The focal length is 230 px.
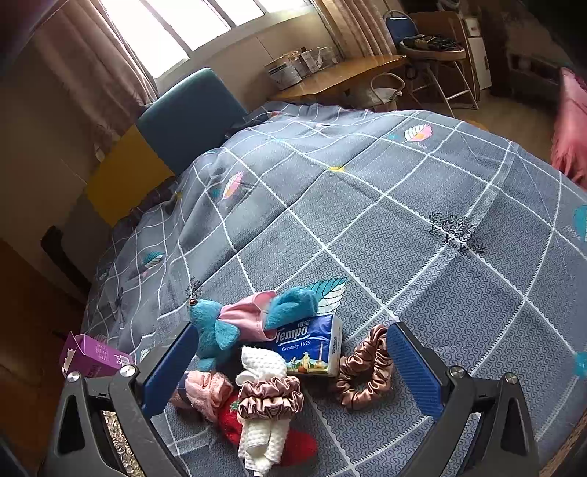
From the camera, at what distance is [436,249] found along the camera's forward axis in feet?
0.65

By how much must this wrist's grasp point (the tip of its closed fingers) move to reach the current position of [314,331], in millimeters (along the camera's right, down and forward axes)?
(18, 28, 55)

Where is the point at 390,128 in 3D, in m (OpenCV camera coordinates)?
(0.184, -0.239, 0.343)

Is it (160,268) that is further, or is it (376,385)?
(160,268)

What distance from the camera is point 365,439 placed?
0.13m

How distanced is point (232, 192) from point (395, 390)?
0.42m

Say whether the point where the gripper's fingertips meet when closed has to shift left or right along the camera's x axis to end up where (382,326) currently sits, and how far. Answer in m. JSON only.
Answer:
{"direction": "right", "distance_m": 0.070}

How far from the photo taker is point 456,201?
20.7 centimetres

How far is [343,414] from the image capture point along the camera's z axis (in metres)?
0.15

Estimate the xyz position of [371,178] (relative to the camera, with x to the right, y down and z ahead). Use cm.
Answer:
(11.3, -11.0, 29.3)

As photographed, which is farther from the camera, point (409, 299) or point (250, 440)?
point (409, 299)

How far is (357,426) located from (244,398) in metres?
0.10

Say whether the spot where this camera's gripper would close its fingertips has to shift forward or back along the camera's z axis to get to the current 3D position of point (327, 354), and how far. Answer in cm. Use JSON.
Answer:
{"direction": "forward", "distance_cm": 3.6}

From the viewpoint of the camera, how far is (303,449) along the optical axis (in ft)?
0.44

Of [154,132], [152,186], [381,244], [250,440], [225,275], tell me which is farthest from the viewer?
[152,186]

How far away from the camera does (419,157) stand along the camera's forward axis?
273mm

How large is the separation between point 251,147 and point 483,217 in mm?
471

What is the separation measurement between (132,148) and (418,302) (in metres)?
1.02

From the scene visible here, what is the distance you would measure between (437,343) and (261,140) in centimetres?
52.1

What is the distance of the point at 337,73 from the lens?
705 mm

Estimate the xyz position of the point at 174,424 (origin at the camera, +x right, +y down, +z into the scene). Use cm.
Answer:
(-16.4, 23.5, 21.6)

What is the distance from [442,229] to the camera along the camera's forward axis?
0.666 feet

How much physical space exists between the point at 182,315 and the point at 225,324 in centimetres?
17.4

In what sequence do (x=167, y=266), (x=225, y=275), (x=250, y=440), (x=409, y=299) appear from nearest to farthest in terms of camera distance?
(x=250, y=440)
(x=409, y=299)
(x=225, y=275)
(x=167, y=266)

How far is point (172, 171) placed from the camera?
76.3cm

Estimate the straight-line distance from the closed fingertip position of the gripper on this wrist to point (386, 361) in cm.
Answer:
8.2
